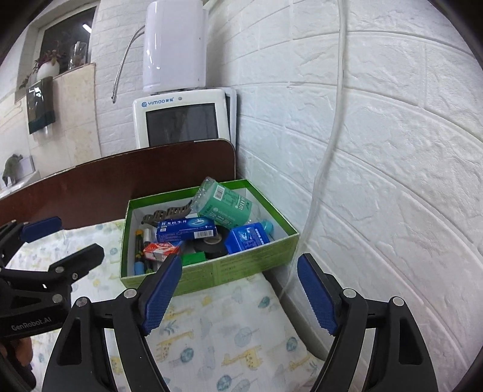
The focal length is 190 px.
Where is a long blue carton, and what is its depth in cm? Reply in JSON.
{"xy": [185, 229], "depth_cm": 31.6}
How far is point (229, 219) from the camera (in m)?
0.316
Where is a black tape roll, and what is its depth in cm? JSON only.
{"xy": [211, 243], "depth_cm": 32.6}
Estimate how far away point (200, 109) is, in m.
0.382
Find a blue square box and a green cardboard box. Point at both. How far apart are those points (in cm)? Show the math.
Blue square box: at (246, 239), depth ≈ 28.2 cm
Green cardboard box: at (242, 267), depth ≈ 27.4 cm
Offset in the image plane ≈ 4.3 cm
Depth offset = 28.2 - 27.4 = 0.8 cm
Distance = sqrt(offset in the image plane^2 + depth offset^2) = sqrt(4.3^2 + 0.8^2) = 4.4 cm
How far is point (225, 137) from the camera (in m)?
0.425
